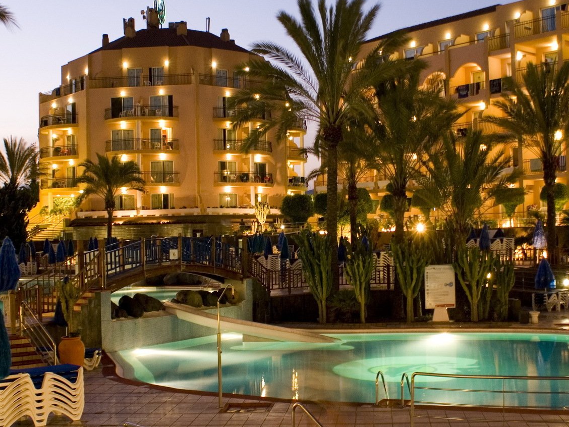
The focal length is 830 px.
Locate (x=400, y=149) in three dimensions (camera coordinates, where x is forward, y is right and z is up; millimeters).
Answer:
(27548, 3764, 2089)

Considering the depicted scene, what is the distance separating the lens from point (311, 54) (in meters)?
24.6

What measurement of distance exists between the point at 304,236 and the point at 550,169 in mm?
11683

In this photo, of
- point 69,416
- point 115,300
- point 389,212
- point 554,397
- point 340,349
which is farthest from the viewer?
point 389,212

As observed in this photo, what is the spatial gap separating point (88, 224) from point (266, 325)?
35677mm

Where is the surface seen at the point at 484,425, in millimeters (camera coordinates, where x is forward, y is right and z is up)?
(11653, 2705, -2887)

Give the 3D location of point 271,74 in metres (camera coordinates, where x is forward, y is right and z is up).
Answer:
(24.79, -0.40, 4.14)

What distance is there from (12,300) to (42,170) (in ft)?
147

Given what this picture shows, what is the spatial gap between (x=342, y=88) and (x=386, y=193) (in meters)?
28.4

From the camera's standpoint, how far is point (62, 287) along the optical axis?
18976mm

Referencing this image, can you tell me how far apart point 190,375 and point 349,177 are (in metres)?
15.3

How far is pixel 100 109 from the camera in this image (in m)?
58.8

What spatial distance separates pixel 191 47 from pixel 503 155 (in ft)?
78.4

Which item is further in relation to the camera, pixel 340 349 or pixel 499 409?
pixel 340 349

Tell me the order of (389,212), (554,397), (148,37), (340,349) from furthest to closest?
(148,37) > (389,212) > (340,349) > (554,397)

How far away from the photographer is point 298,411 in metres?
12.3

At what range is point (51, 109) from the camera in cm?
6286

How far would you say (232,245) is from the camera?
2610cm

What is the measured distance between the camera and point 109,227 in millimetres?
48144

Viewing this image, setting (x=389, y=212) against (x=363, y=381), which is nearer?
(x=363, y=381)

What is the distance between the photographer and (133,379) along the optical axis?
16.7 metres

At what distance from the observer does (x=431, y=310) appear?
25044mm

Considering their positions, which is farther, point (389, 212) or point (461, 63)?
point (461, 63)
